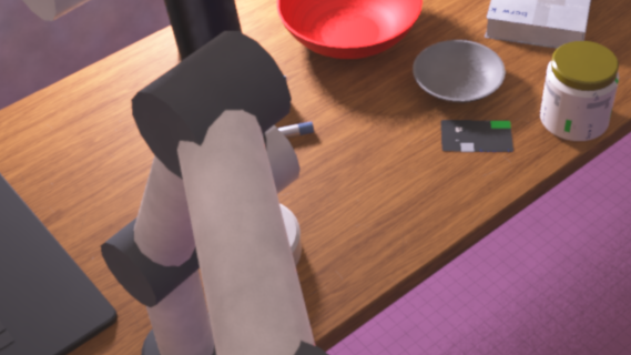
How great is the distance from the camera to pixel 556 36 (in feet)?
4.225

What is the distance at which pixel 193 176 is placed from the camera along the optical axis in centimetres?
58.7

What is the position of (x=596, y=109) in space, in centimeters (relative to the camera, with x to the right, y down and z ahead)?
(32.8, -8.0, 113.7)

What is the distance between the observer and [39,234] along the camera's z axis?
111.0 cm

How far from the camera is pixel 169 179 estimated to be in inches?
26.95

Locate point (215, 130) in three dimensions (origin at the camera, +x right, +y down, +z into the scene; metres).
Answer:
(-0.060, -0.029, 0.593)

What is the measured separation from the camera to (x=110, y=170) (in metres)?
1.189

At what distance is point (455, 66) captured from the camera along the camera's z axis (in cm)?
127.9

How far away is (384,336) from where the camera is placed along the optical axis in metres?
1.846

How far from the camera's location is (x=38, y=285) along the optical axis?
3.485 feet

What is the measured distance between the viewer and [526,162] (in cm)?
116.3
